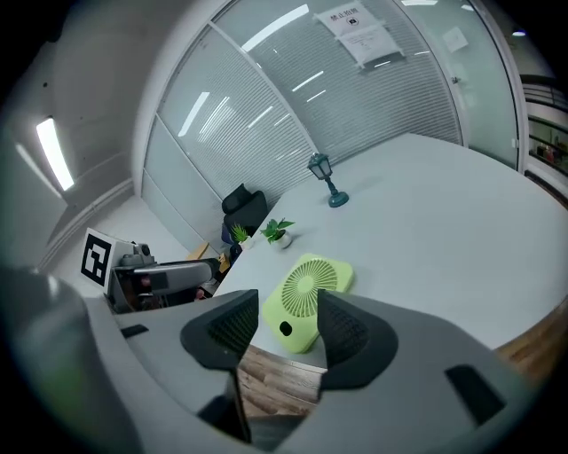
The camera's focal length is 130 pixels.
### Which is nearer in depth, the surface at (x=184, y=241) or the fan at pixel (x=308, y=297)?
It's the fan at pixel (x=308, y=297).

